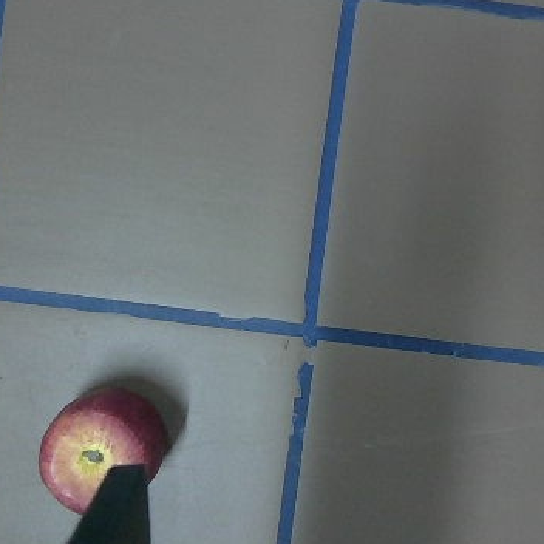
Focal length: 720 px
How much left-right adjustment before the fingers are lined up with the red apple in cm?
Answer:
13.3 cm left
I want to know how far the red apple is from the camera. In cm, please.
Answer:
about 43.7 cm
